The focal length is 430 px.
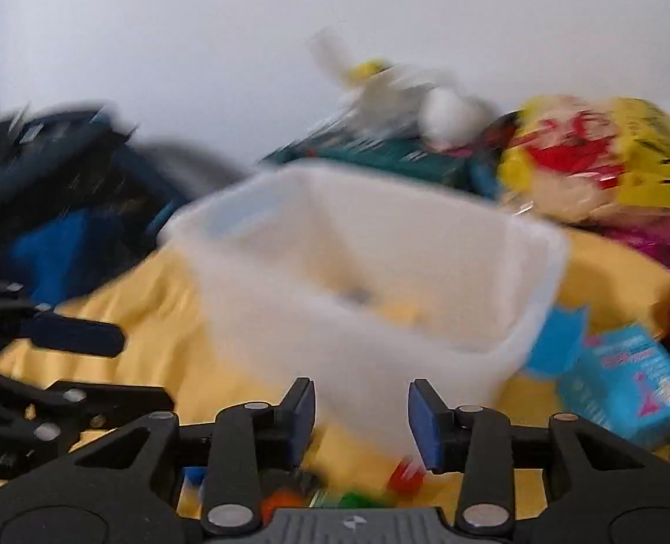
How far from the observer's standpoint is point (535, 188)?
1.406ft

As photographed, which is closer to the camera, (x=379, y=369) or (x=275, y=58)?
(x=379, y=369)

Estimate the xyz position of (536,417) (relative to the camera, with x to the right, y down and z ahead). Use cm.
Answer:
(16.5, 12.0, 31.7)

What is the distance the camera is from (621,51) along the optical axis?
47.5 centimetres

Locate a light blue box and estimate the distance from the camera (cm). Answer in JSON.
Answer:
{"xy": [629, 385], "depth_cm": 26.7}

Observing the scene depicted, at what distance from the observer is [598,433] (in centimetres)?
7.5

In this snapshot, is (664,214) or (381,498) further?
(664,214)

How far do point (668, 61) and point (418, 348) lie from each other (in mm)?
608

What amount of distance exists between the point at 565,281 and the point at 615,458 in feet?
1.194

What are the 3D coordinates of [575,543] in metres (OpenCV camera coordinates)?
(0.032, 0.037, 0.044)

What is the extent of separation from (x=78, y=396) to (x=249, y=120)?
2.867ft

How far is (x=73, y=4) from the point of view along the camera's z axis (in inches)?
38.69

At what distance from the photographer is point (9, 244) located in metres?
0.633

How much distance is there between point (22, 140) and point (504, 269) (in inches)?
48.59

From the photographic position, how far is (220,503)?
59 millimetres

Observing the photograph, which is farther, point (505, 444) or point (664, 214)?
point (664, 214)

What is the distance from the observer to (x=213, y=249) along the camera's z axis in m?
0.285

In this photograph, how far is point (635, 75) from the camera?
0.480 metres

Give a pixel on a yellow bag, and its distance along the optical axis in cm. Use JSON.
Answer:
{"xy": [611, 157], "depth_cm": 37.2}
